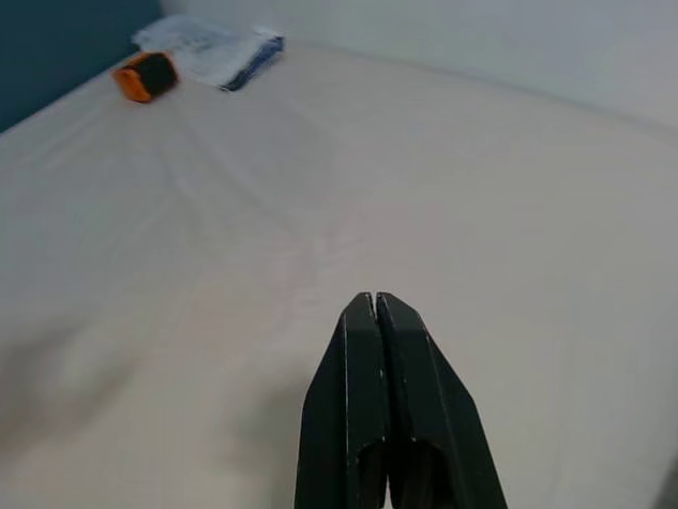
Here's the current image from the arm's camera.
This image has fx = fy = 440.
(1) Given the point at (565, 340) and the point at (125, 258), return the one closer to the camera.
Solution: point at (565, 340)
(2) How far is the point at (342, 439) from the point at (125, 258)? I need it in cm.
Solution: 45.7
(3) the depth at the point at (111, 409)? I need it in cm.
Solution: 34.9
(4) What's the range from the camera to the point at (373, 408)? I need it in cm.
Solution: 7.1
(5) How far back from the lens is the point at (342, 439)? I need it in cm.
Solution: 6.7
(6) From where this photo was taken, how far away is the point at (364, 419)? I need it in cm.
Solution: 6.9
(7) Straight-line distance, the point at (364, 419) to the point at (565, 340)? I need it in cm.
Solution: 36.3
